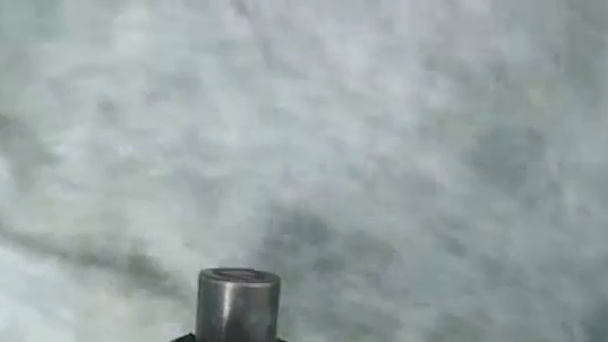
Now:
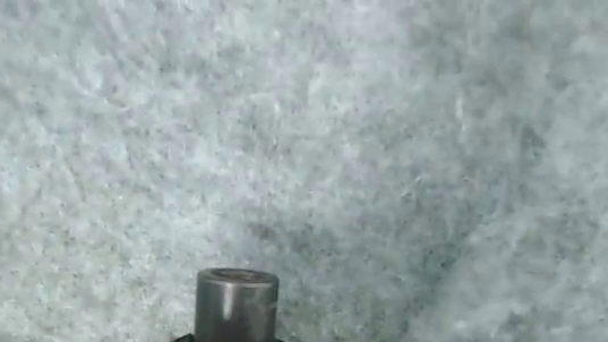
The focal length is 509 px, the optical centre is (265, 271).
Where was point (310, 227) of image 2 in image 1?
[504, 253]
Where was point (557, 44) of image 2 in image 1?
out of view
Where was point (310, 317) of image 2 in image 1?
[474, 338]
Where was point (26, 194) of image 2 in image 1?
[242, 150]
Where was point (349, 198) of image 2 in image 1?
[550, 236]
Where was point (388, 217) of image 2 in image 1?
[580, 264]
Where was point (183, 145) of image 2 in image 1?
[409, 142]
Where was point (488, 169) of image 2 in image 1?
out of view
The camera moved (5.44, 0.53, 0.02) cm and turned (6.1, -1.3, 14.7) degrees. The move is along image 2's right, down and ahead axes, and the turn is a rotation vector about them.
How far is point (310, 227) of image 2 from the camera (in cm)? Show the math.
Same point in image 1: (504, 253)
Lens distortion: small
Corrected for the turn = (504, 253) rotated by (-6.1, 1.3, -14.7) degrees = (511, 245)
Parallax in x = 511 - 310 = 201 px
Pixels from centre = 511 - 265 = 246 px
Depth = (focal length · move right - pixels from centre · move ahead) / parallax = (509 · 5.44 - 246 · 0.02) / 201 = (2768.96 - 4.92) / 201 = 2764.04 / 201 = 13.8 cm
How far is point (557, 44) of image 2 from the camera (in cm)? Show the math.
Same point in image 1: out of view, so can't triangulate
Estimated depth ≈ 13.6 cm
